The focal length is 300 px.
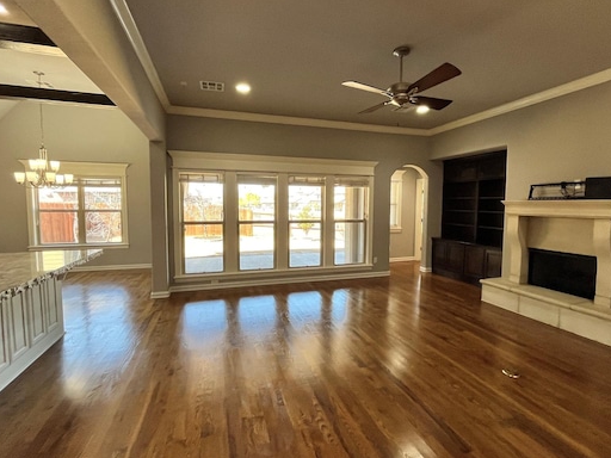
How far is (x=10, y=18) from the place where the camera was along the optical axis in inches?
100

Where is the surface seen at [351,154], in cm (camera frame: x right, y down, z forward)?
(96, -155, 625)

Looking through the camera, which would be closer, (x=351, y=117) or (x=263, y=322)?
(x=263, y=322)

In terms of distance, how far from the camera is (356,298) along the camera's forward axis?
16.5 ft

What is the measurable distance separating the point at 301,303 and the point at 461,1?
4.05 metres

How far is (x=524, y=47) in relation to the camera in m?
3.10

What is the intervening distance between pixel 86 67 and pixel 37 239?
21.5ft

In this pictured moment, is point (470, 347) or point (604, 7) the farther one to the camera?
point (470, 347)

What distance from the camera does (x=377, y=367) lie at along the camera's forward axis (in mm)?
2869

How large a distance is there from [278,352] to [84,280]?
525cm

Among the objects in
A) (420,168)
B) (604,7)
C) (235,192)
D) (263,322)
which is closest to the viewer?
(604,7)

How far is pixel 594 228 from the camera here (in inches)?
138

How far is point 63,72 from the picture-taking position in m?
4.52

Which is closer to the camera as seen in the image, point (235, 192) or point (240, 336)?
point (240, 336)

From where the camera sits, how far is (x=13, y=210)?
6.68 m

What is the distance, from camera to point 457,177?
6682 millimetres

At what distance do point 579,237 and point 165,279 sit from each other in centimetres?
612

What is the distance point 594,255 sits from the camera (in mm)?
3693

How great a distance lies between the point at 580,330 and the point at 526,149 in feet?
8.78

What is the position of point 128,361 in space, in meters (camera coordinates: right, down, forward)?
(-1.72, 1.30, 3.02)

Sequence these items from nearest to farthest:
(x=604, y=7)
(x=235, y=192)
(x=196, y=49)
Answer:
(x=604, y=7) < (x=196, y=49) < (x=235, y=192)

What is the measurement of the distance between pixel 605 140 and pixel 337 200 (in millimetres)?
4079

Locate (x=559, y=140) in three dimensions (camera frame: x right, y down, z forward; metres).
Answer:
(3.57, -1.25, 4.18)
